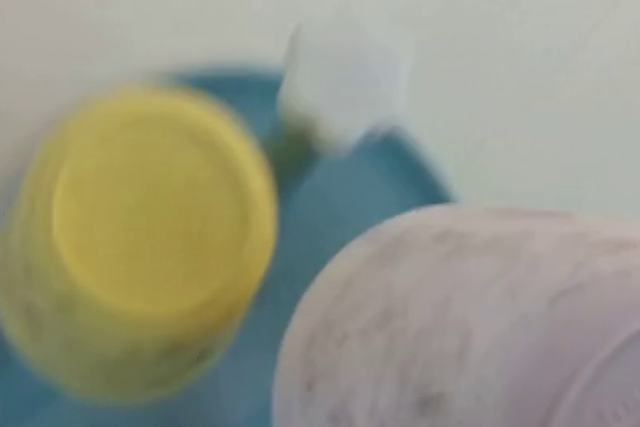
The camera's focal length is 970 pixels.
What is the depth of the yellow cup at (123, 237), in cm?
22.7
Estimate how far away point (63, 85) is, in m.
0.385
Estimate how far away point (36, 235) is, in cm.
22.1
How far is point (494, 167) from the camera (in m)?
0.415
